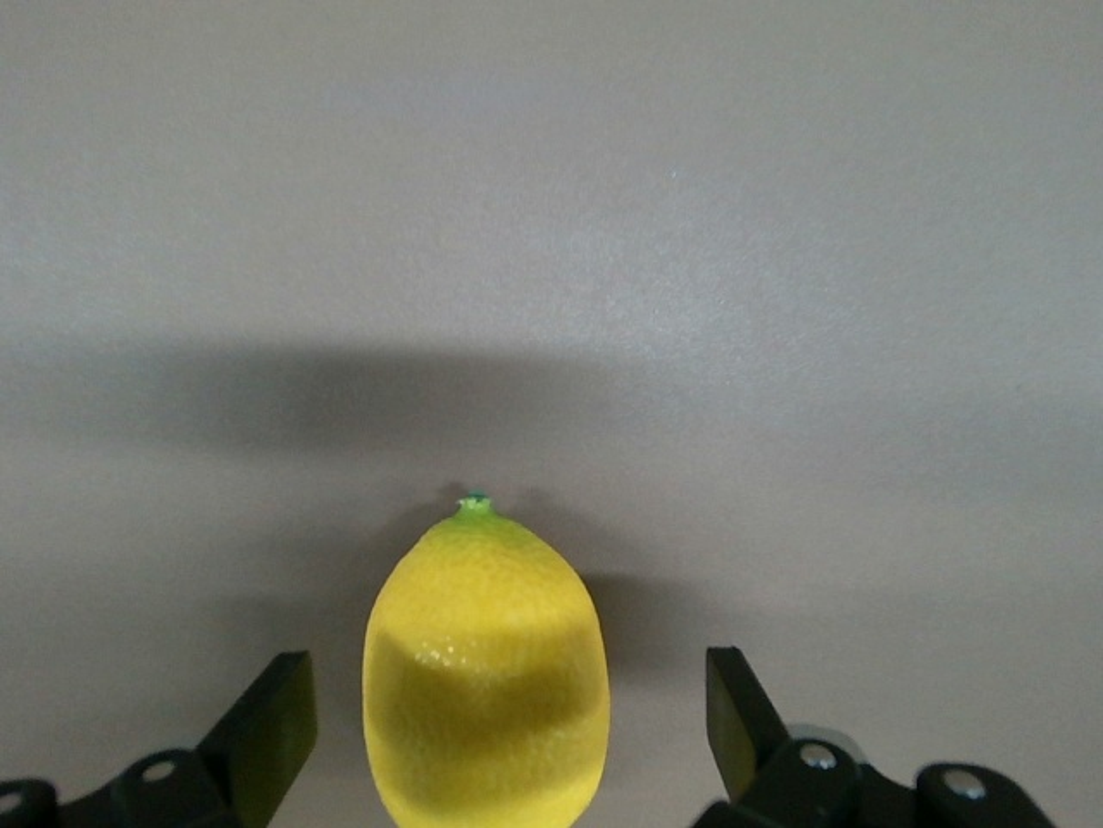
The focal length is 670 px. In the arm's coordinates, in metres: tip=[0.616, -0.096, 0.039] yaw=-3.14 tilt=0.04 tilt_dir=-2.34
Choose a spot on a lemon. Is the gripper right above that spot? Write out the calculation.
Lemon: pixel (486, 666)
Spot straight below the gripper: (511, 659)
Gap right in the image ~ -0.005 m
Gap up in the image ~ 0.006 m
Image right, in the arm's axes = (cos(yaw), sin(yaw)) = (cos(-3.14), sin(-3.14)) = (-1.000, -0.002)
Image up, in the arm's axes = (-sin(yaw), cos(yaw)) = (0.002, -1.000)
Move = gap right * image right + gap up * image up = -0.005 * (-1.000, -0.002) + 0.006 * (0.002, -1.000) = (0.005, -0.006) m
New position = tip + move = (0.616, -0.096) + (0.005, -0.006) = (0.621, -0.102) m
Length of the move = sqrt(0.005**2 + (-0.006)**2) = 0.008 m
Lined up (within 0.02 m)? 0.008 < 0.02, so yes
